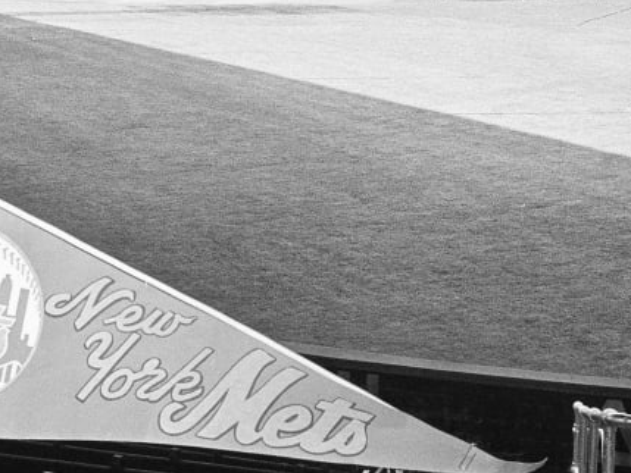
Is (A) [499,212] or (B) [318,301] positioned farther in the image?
(A) [499,212]

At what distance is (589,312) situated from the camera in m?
16.6

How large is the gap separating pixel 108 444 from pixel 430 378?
12.0 feet

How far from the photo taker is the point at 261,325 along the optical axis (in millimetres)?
15925

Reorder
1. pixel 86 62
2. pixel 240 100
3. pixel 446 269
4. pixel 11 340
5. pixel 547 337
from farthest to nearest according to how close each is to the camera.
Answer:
pixel 86 62 > pixel 240 100 > pixel 446 269 > pixel 547 337 > pixel 11 340

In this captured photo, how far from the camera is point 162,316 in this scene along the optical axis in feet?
14.7

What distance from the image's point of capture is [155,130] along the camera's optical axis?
95.5 feet

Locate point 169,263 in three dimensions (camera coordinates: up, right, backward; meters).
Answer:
(-0.36, -1.93, -18.49)

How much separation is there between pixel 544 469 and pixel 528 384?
77cm

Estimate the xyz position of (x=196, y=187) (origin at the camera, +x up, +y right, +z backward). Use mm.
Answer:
(828, -1998, -23473)

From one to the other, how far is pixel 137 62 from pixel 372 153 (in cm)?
1518

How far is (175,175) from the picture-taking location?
80.2ft

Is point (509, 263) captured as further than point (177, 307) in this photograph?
Yes

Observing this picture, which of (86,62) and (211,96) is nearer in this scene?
(211,96)

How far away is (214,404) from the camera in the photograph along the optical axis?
451cm

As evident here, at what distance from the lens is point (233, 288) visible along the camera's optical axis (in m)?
17.4

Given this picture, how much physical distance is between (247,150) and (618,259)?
31.7ft

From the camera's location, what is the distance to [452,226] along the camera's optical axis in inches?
818

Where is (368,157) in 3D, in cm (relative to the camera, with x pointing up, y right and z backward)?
(145, 97, -2606)

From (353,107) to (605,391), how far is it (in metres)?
21.3

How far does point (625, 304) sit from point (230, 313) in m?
4.70

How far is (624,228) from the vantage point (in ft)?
68.0

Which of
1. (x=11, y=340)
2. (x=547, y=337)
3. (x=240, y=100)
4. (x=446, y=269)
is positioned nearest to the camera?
(x=11, y=340)
